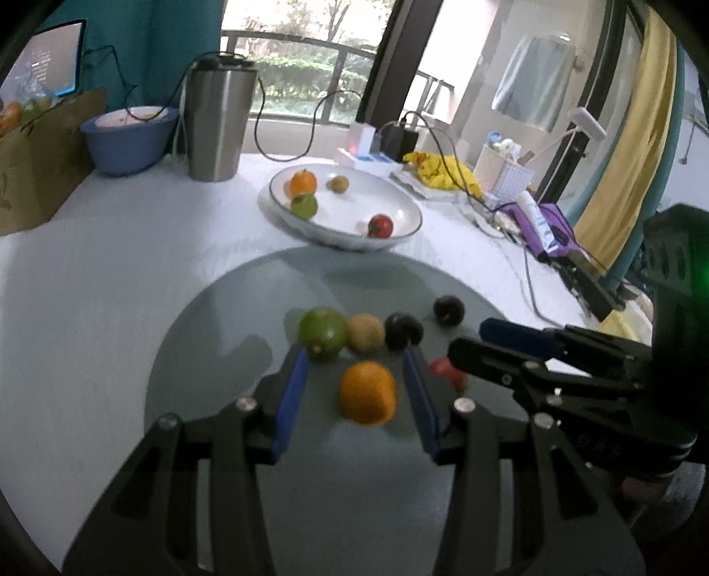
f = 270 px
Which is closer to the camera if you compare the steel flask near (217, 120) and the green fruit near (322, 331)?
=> The green fruit.
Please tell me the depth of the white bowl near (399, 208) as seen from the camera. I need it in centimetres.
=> Around 33.4 cm.
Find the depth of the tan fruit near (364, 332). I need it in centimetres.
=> Around 17.0 cm.
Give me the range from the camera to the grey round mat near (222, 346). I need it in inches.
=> Around 6.1 in.
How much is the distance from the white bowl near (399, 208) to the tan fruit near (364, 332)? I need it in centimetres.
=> Around 21.5 cm.
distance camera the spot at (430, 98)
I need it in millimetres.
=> Around 1743 mm.
